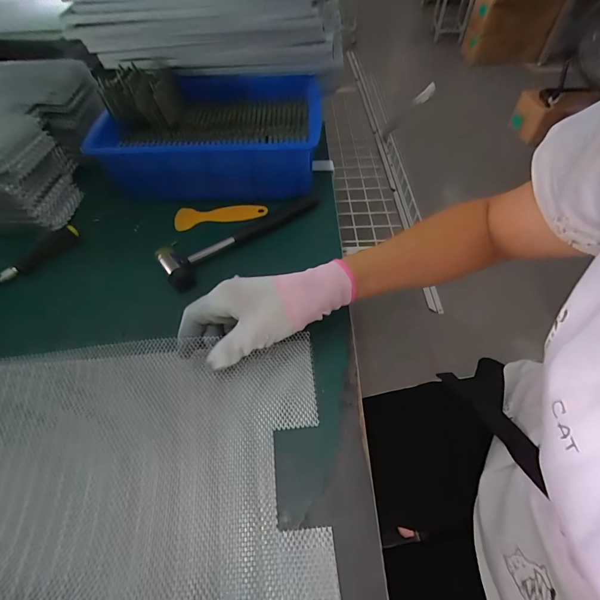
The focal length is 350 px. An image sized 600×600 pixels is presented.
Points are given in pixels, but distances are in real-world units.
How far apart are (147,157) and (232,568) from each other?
1.453ft

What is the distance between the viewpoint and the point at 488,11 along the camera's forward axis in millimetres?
1940

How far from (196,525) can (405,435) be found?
31.4cm

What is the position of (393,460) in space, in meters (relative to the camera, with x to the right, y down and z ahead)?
(0.128, 0.218, 0.475)

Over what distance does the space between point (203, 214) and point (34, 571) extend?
15.40 inches

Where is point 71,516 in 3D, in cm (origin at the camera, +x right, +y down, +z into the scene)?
(-17.3, 16.3, 26.3)

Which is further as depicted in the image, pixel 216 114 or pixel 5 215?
pixel 216 114

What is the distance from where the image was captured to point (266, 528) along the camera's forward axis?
0.865 ft

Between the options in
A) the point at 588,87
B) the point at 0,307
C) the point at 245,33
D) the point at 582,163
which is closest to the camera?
the point at 582,163

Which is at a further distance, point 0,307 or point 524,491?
point 0,307

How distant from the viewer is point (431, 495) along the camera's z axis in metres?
0.448

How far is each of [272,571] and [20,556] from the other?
174 millimetres

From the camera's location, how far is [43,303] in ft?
1.429

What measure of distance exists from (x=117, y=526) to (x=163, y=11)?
1.982ft

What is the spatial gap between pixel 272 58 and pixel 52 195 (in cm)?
36.6

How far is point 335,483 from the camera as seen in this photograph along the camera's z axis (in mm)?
282

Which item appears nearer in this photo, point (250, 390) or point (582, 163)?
point (582, 163)

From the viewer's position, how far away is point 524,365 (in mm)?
436

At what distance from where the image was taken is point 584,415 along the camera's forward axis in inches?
8.99

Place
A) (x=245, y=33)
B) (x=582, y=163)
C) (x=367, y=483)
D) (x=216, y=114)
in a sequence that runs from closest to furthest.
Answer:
(x=582, y=163) → (x=367, y=483) → (x=245, y=33) → (x=216, y=114)

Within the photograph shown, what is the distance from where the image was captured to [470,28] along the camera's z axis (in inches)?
81.04

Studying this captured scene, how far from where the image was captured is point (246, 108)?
0.536 m

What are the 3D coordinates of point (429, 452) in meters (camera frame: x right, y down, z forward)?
(0.173, 0.205, 0.468)
